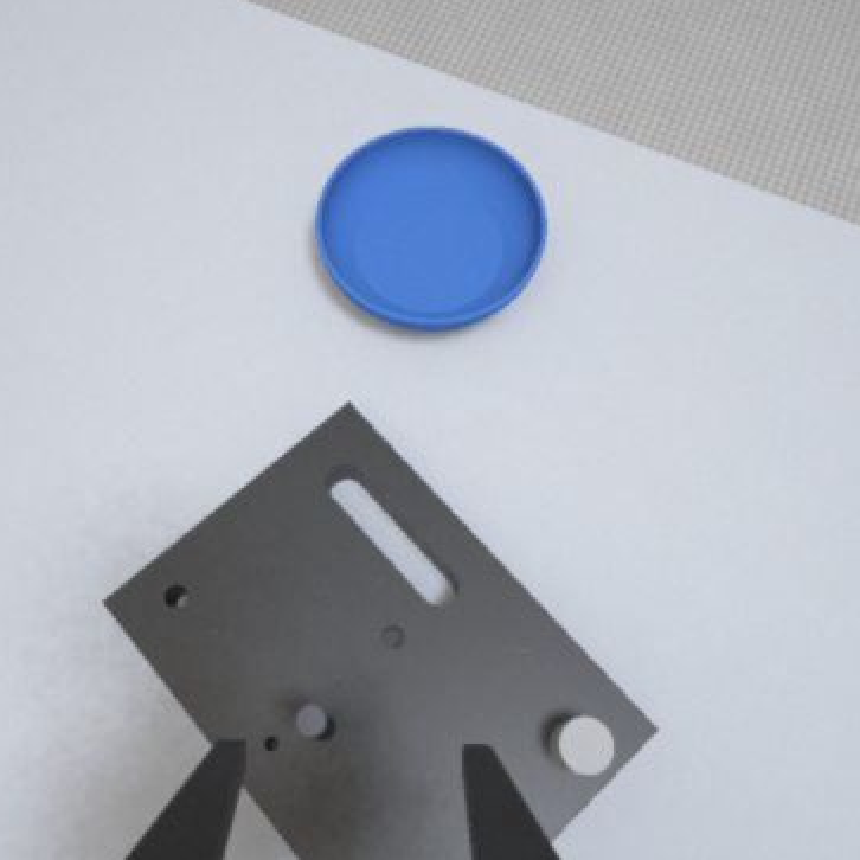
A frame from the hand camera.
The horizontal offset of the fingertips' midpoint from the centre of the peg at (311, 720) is 2 cm.
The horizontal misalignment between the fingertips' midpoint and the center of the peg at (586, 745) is 7 cm.
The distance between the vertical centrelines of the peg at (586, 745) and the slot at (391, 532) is 10 cm.
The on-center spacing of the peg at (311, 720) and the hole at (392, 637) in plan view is 4 cm.
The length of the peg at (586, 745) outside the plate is 2 cm.
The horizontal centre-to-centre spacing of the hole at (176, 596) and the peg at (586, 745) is 15 cm.
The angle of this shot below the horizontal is 70°.
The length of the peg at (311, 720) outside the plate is 5 cm.
